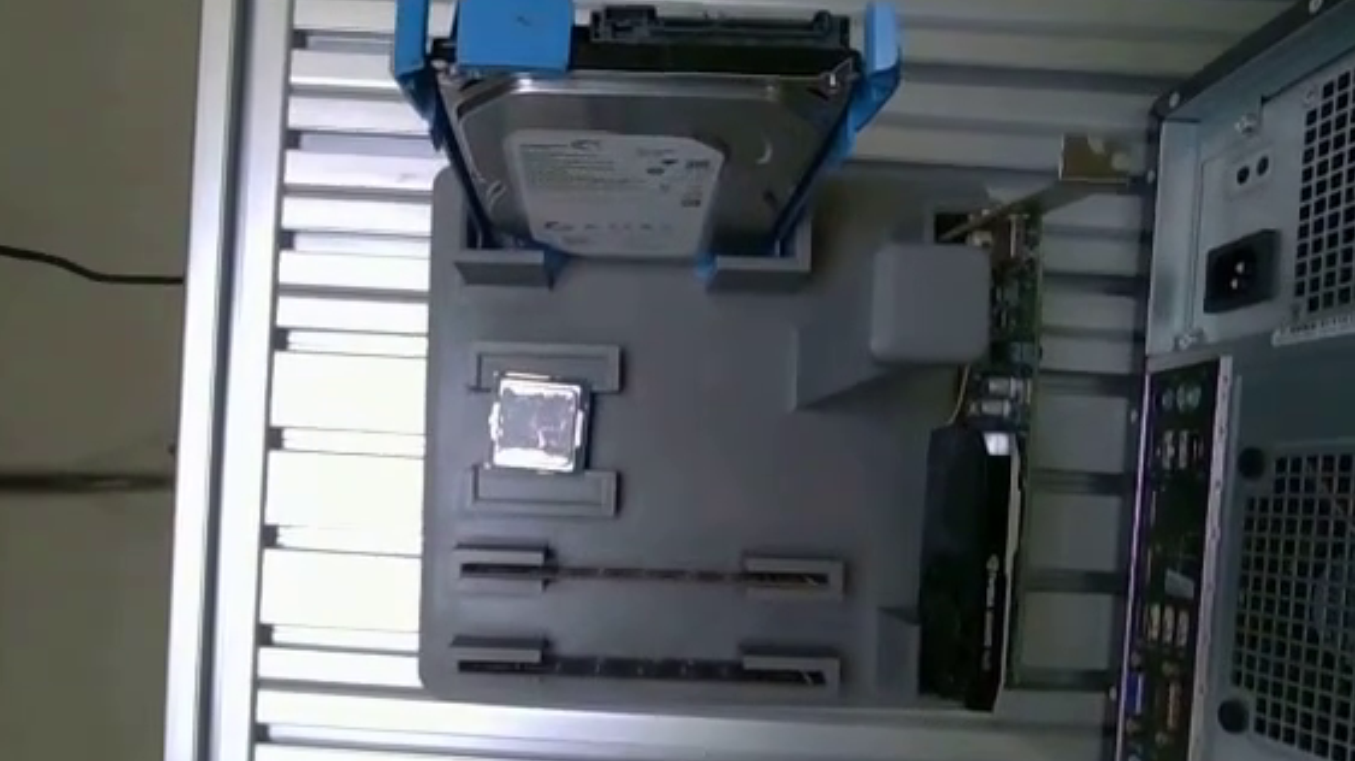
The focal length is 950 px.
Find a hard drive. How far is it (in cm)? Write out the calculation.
Position in the image: (643, 133)
Edges: (421, 115), (852, 137)
Span in the image = sqrt((852 - 421)**2 + (137 - 115)**2) = 432 px
Actual span ~ 11.1 cm
Distance = focal length * actual span / span in the image = 950 * 11.1 / 432 = 24.4 cm
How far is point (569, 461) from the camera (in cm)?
35.8
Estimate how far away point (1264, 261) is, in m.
0.318
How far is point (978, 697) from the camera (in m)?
0.300
